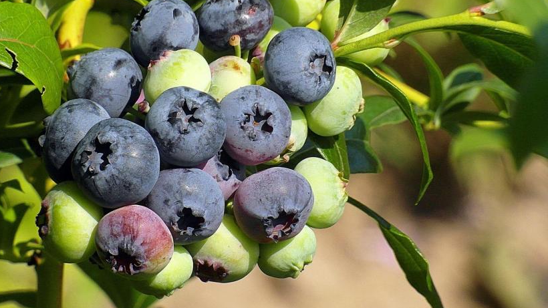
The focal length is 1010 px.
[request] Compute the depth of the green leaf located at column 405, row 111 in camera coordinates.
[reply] 196 mm
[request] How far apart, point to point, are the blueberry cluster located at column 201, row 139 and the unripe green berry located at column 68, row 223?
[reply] 28 mm
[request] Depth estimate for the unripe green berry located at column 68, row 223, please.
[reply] 179 mm
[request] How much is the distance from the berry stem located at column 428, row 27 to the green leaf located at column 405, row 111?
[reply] 17 mm
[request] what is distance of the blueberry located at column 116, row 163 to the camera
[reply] 172 mm
